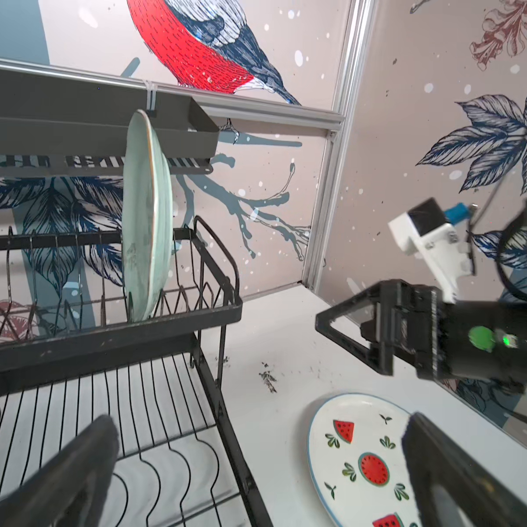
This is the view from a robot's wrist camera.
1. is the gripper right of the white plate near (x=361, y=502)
No
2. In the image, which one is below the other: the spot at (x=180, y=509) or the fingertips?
The spot at (x=180, y=509)
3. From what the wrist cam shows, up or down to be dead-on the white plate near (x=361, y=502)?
Down
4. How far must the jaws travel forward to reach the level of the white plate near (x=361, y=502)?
13.3 centimetres
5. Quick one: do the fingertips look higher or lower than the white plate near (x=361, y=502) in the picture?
Higher
